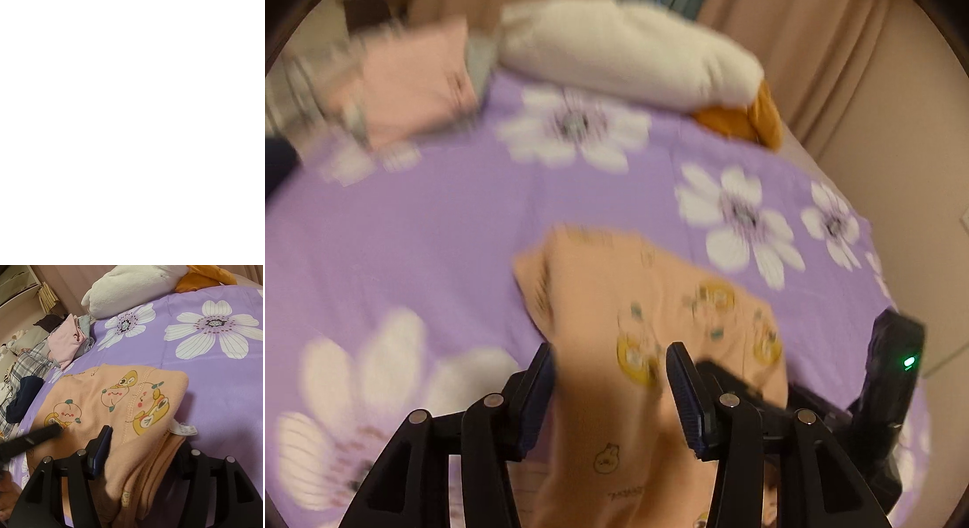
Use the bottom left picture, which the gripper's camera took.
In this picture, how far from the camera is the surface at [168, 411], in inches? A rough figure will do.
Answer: 3in
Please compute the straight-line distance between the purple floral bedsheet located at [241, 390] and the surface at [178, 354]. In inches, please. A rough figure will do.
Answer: 4in
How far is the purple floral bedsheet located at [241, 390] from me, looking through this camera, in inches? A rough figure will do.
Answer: 4in
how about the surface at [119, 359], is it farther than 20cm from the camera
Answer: Yep
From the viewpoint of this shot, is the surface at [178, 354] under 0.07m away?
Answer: Nope
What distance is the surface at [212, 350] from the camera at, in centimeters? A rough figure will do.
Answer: 14cm
